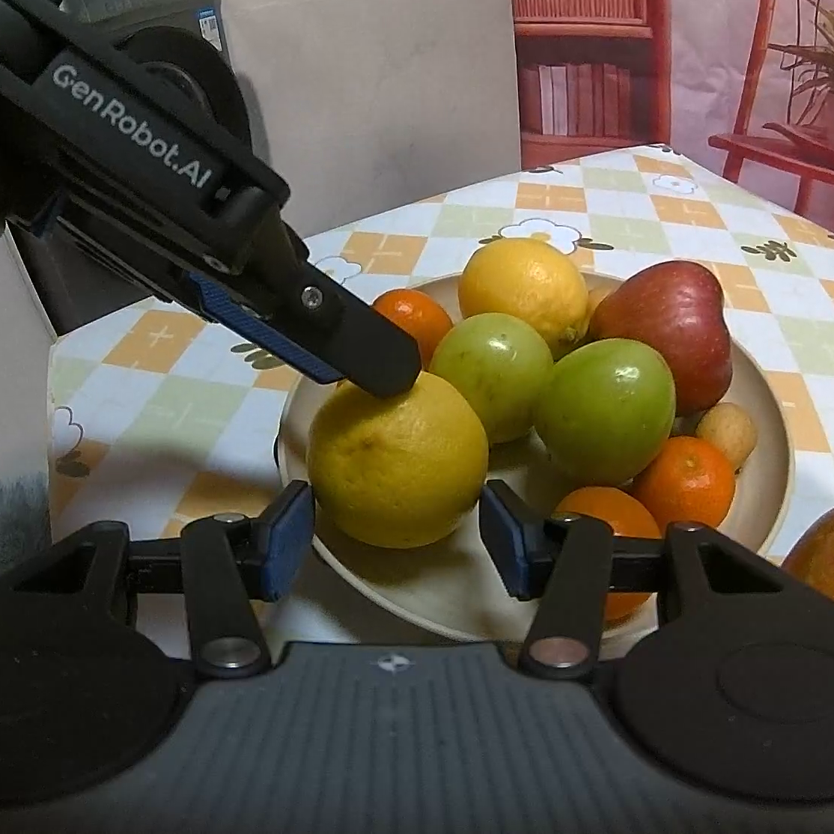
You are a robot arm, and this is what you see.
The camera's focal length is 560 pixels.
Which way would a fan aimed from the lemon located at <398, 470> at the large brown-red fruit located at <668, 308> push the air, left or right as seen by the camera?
right
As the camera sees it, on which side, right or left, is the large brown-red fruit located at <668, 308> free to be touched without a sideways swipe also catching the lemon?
right
